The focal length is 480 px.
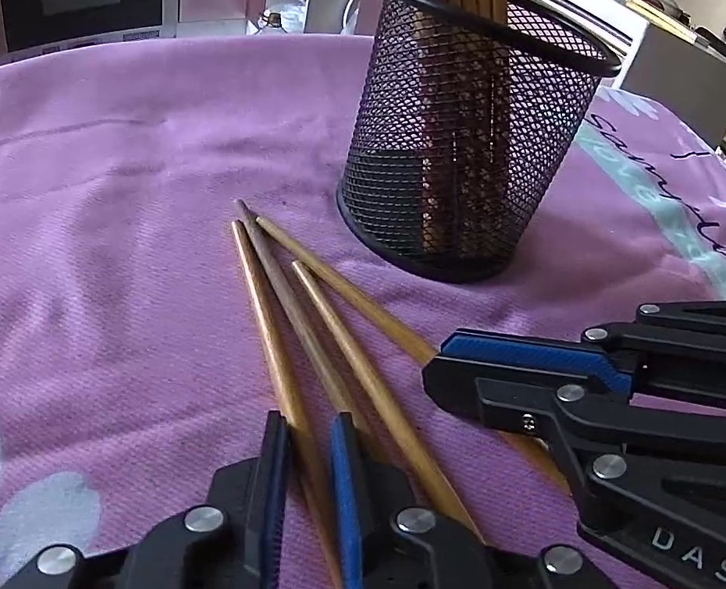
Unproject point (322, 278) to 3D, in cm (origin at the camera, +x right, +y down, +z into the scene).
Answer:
(-1.3, -0.6, 16.2)

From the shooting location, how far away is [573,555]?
6.7 centimetres

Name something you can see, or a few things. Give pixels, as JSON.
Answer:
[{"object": "black mesh cup", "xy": [460, 154]}]

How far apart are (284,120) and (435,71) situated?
115 millimetres

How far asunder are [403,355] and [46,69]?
9.57 inches

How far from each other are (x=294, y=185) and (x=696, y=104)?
35.99 inches

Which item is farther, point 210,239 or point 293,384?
point 210,239

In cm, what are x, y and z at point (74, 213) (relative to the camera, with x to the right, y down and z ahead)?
(-10.7, -3.2, 15.6)

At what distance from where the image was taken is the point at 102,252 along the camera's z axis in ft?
0.485

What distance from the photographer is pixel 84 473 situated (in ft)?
0.331

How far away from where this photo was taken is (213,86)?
23.1 cm

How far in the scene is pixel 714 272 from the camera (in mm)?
236

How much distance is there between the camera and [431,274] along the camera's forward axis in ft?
0.572

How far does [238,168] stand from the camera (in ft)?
0.629

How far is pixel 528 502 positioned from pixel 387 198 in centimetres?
10.9

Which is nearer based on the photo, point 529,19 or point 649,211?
point 529,19

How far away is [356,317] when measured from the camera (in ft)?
0.512

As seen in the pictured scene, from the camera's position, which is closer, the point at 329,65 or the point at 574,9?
the point at 329,65
